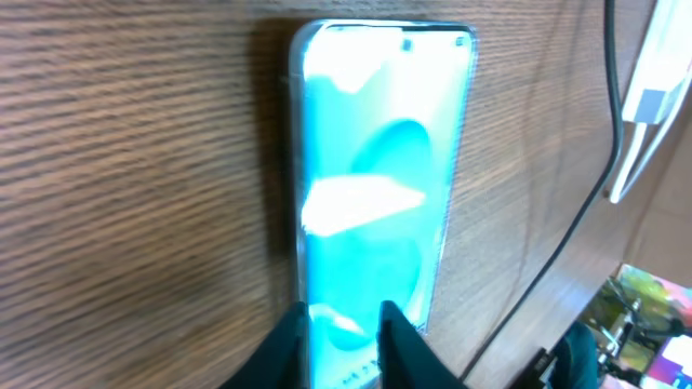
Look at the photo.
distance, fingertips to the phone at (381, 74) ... 2.6 inches.
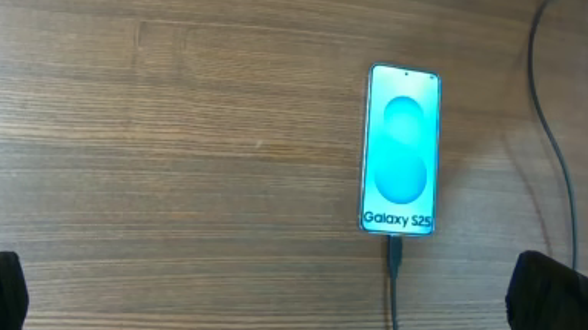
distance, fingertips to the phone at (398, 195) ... 14.0 inches.
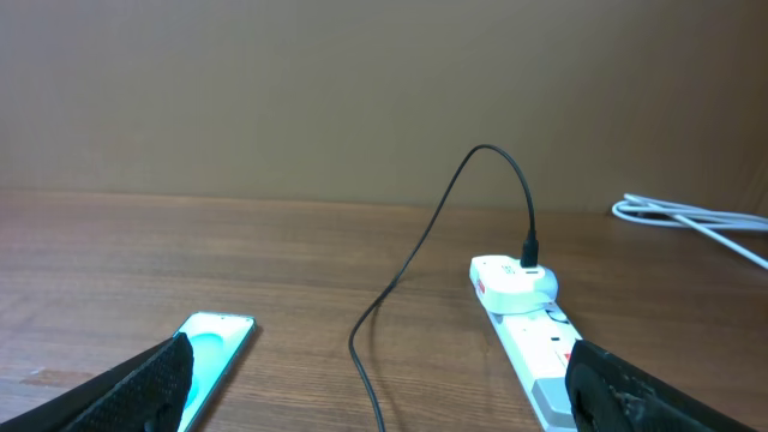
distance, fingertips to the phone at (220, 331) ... 12.2 inches.
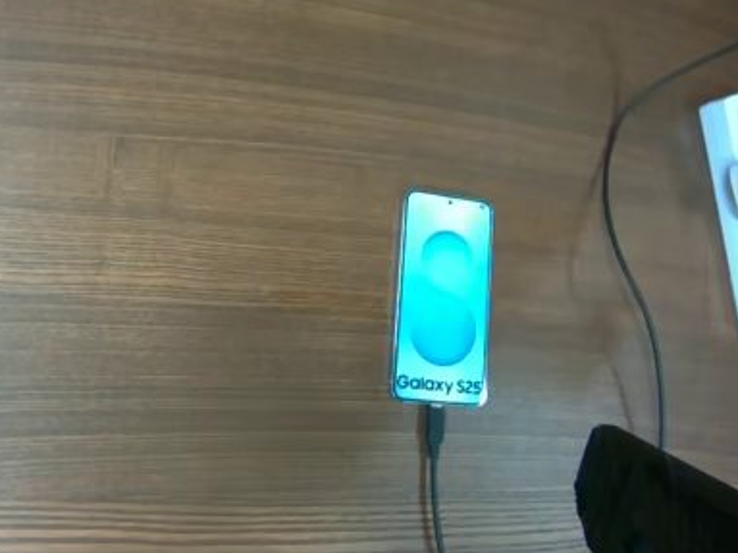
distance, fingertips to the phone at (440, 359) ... 14.0 inches.
